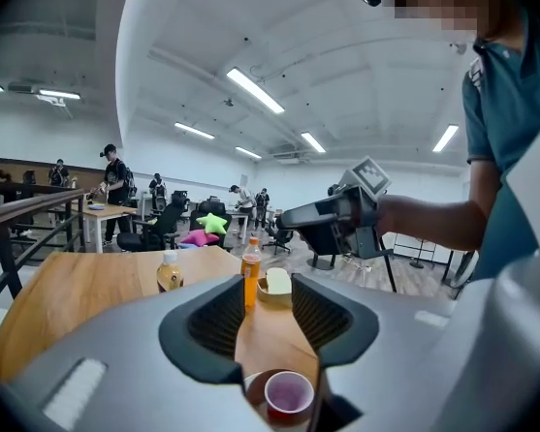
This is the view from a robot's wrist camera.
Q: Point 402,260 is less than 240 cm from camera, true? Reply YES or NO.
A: NO
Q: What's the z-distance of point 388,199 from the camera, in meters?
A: 0.203 m
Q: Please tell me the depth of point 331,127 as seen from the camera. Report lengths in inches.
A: 150.8 in
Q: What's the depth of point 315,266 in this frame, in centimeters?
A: 270.4 cm
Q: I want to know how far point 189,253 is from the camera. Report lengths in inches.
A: 32.1 in
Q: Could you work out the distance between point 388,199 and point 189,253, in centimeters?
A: 95.5 cm
